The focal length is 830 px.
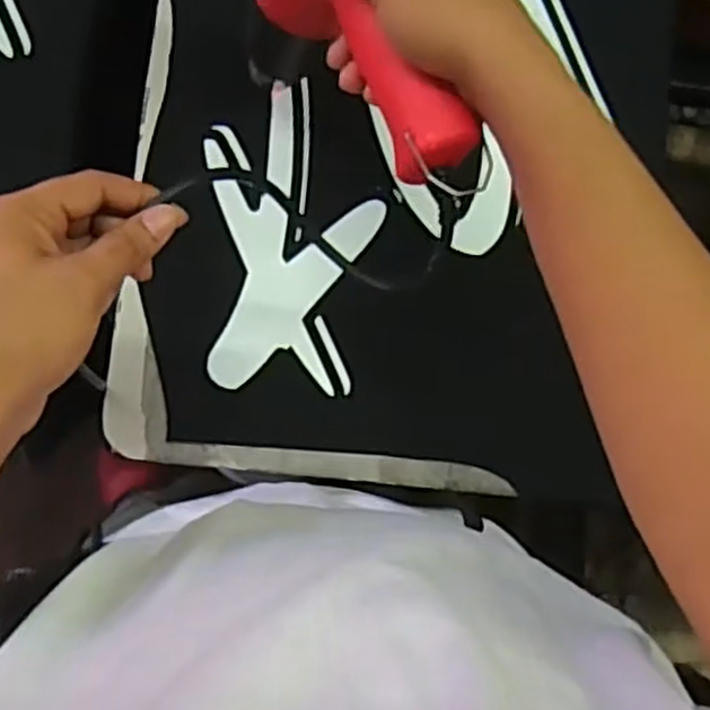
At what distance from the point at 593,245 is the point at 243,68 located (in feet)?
1.198

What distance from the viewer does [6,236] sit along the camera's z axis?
34.2 cm

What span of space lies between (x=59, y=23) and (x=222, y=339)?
25.9 cm

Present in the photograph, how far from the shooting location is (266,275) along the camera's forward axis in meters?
0.607

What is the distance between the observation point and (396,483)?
0.610 m

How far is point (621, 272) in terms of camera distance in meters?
0.338

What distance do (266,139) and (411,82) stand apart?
24.4cm

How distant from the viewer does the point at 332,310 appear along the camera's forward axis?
0.609 meters

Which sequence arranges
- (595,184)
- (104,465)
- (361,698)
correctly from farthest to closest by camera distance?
(104,465) → (595,184) → (361,698)

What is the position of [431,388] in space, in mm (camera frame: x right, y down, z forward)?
(56, 25, 619)

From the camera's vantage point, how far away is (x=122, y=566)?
37.8 centimetres

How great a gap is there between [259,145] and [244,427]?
0.208 meters

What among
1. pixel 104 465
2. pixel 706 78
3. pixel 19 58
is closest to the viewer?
pixel 19 58

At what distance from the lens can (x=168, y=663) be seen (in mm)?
287

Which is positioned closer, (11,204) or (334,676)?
(334,676)

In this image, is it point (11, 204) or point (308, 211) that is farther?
point (308, 211)

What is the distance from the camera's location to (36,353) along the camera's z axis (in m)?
0.338

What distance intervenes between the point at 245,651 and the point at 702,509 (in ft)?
0.578

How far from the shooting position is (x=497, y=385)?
2.029 ft

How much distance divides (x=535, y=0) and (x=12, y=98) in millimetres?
402

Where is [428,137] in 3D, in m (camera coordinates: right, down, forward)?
(0.034, -0.101, 0.385)

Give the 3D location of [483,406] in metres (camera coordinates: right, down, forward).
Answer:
(0.095, 0.038, 0.620)

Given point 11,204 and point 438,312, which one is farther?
point 438,312
